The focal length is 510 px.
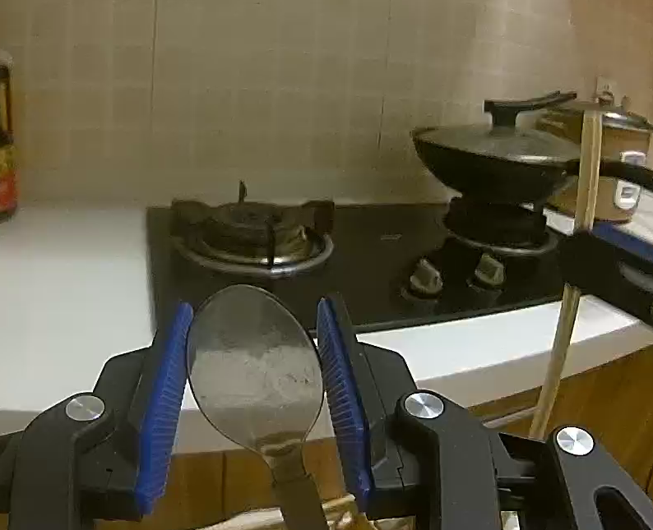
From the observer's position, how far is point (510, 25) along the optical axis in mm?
992

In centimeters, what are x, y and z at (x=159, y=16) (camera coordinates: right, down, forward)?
(-27.6, -41.6, 74.7)

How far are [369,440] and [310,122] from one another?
2.918 ft

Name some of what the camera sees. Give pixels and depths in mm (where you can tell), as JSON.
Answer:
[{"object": "metal spoon", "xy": [256, 371], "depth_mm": 126}, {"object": "chopsticks", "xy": [575, 301]}, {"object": "white counter", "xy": [61, 301], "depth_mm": 484}, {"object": "black gas hob", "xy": [340, 252], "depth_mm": 697}, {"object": "lidded black pan", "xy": [496, 156], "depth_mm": 668}]

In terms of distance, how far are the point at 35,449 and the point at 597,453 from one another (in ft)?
0.30

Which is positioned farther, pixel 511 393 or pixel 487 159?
pixel 487 159

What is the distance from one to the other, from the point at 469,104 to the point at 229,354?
3.378 feet

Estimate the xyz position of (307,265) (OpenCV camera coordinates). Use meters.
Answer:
(-0.023, 0.001, 0.628)

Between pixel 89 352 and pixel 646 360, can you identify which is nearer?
pixel 89 352

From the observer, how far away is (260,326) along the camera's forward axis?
0.13m

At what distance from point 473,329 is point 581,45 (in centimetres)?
96.0

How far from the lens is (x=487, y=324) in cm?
54.4

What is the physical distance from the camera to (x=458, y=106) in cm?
102.1

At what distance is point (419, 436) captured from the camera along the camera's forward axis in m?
0.08

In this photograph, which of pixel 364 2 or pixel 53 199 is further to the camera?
pixel 364 2

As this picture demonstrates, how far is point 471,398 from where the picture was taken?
0.48 metres

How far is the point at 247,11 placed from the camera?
0.80m

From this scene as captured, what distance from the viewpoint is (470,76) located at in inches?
39.50
